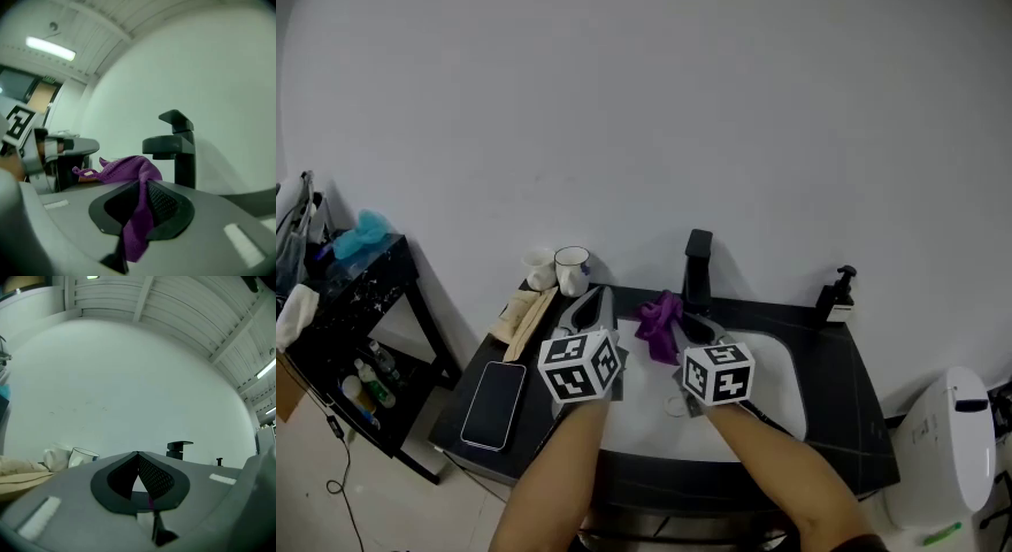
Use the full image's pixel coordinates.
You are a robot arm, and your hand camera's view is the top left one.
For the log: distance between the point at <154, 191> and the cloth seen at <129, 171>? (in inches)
1.7 inches
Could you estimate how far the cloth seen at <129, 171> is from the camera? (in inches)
4.3 inches
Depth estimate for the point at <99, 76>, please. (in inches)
81.3 inches
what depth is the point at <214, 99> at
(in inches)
6.3 inches
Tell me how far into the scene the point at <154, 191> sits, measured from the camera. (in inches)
3.3 inches
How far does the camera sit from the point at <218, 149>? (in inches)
5.6 inches
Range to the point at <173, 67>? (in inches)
11.2 inches
